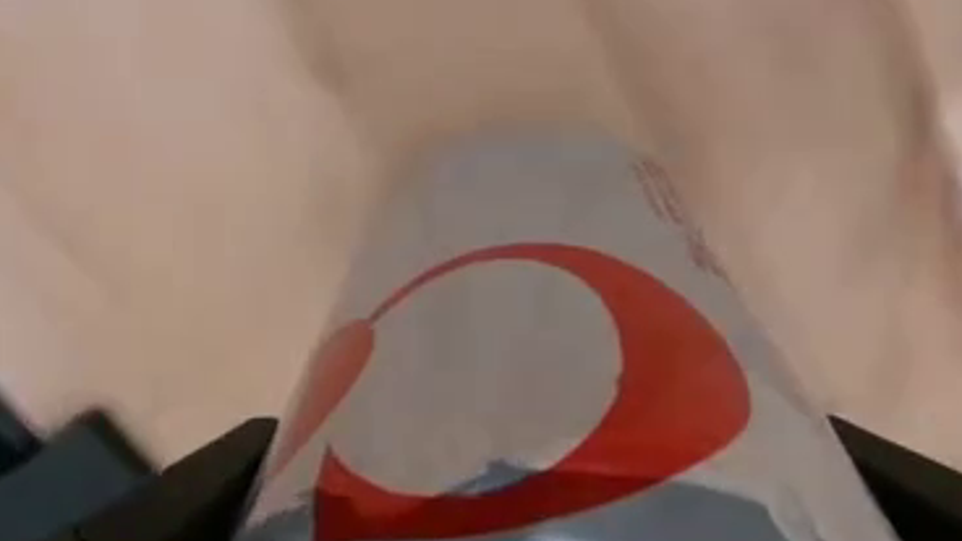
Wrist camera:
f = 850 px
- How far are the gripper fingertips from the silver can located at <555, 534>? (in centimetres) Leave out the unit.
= 5.3
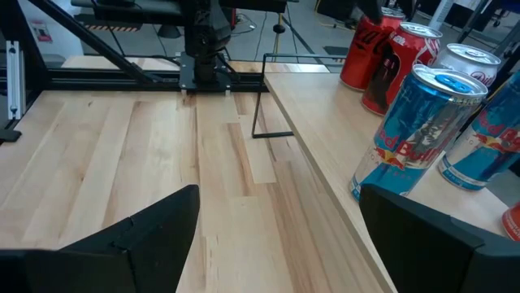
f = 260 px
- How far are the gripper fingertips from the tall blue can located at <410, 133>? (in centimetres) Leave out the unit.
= 14.8
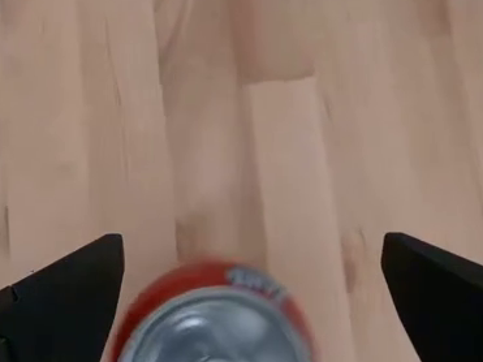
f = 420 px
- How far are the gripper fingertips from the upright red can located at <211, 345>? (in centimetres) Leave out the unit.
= 2.9
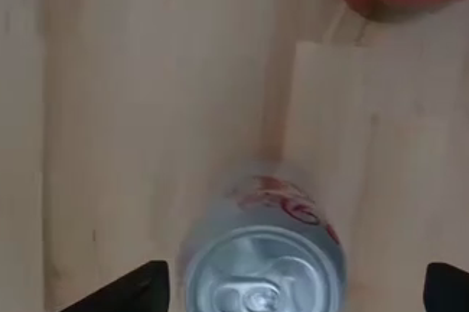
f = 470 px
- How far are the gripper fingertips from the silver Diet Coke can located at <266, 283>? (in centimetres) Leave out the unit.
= 5.0
